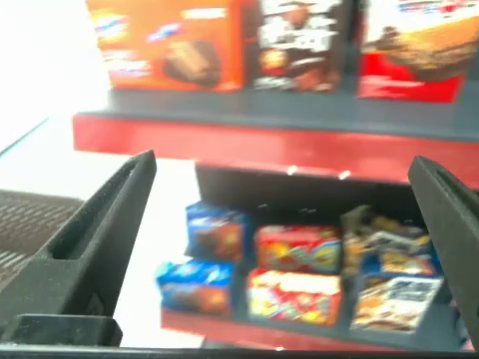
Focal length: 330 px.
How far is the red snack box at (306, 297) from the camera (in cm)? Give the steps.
True size: about 16.0 cm
Edges: (248, 292), (339, 301)
Apparent size = sqrt((339 - 248)^2 + (301 - 292)^2) = 91 px
Depth = focal length * true size / apparent size = 330 * 16.0 / 91 = 58.0 cm
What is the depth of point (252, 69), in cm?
36.8
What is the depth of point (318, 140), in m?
0.316
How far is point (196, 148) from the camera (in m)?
0.333
